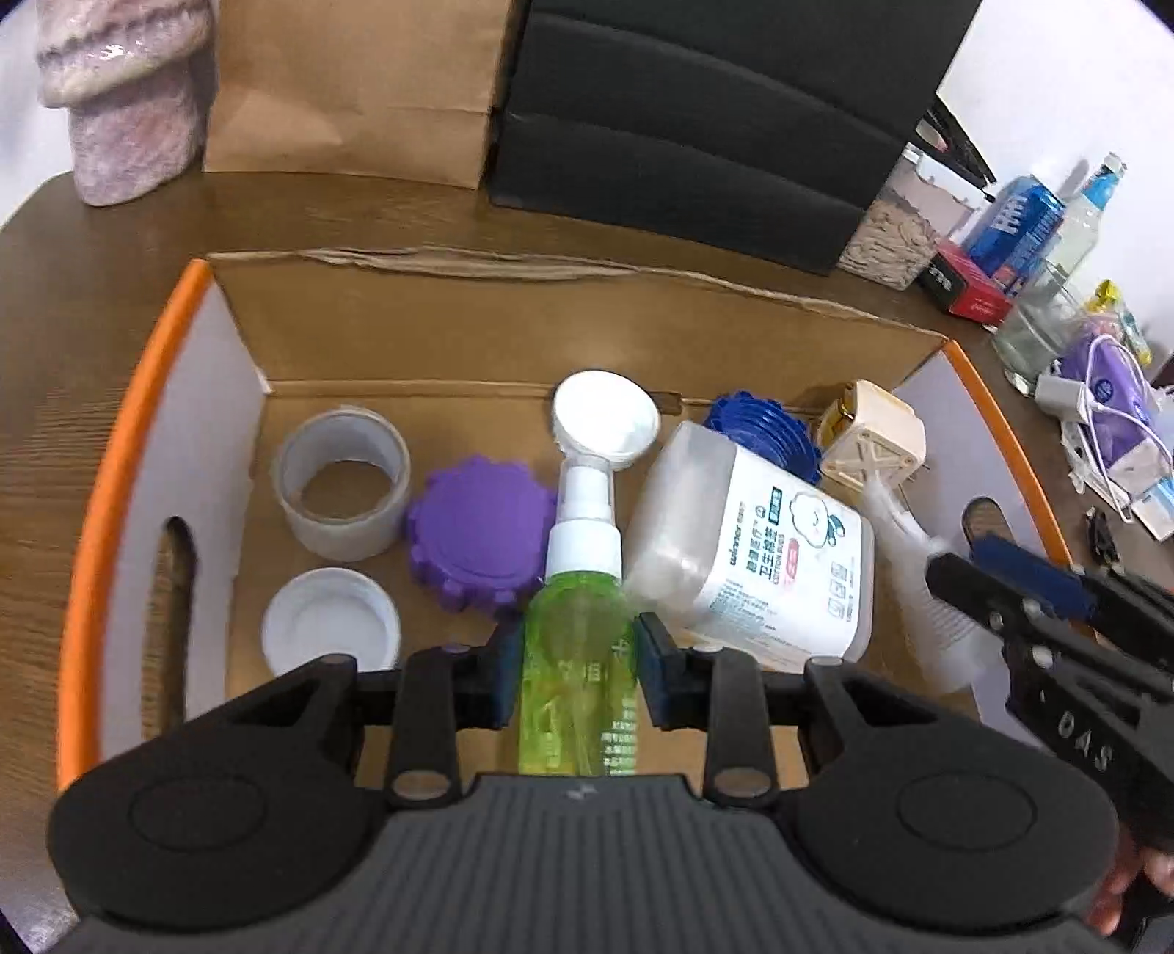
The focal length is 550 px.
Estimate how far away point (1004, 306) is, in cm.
40.6
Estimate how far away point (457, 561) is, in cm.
16.1
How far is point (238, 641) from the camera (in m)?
0.14
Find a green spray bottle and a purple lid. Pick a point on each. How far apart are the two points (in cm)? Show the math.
Green spray bottle: at (577, 704), depth ≈ 13.0 cm
Purple lid: at (481, 529), depth ≈ 16.9 cm
Difference in the image plane ≈ 5.1 cm
Depth difference = 16.9 − 13.0 = 3.9 cm
Straight-line distance = √(difference in the image plane² + depth difference²) = √(5.1² + 3.9²) = 6.4 cm
